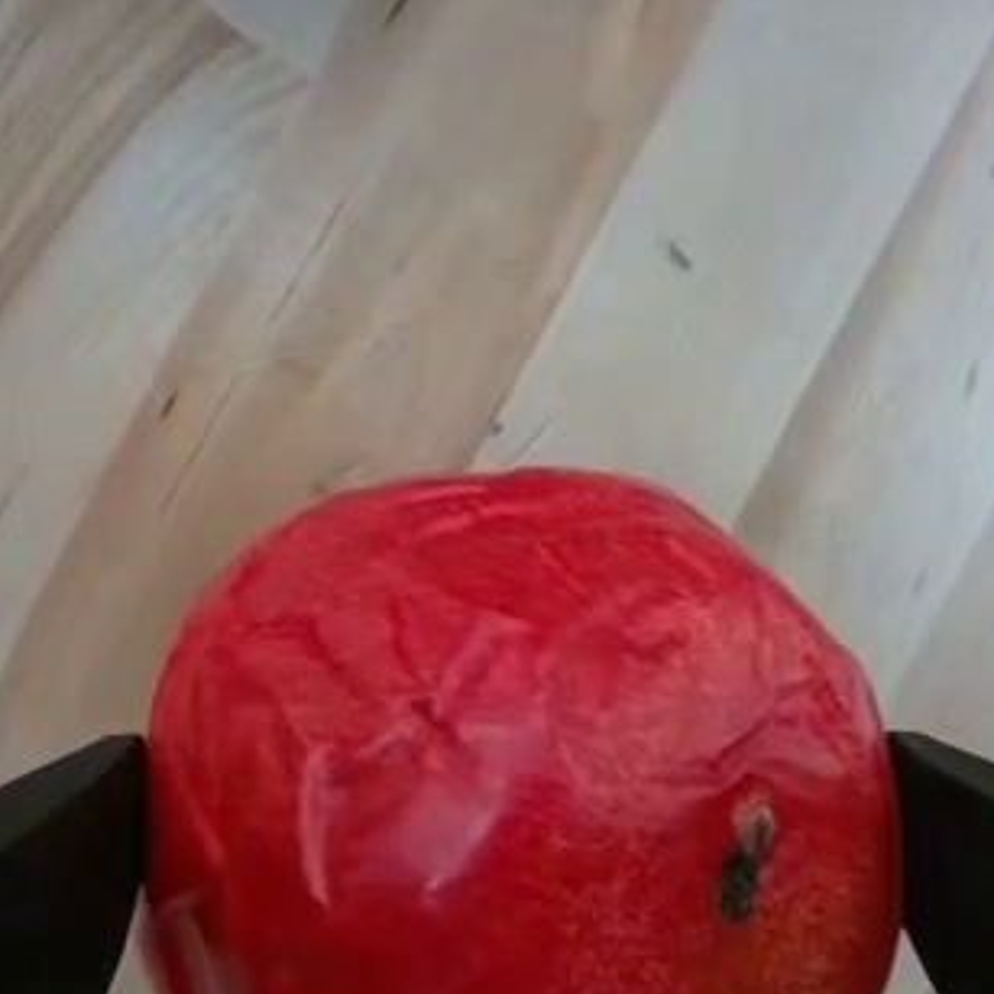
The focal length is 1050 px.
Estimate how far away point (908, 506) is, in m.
0.163
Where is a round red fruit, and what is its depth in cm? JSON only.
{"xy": [506, 804], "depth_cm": 8.0}
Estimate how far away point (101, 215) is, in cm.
11.8
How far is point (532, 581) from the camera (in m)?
0.088
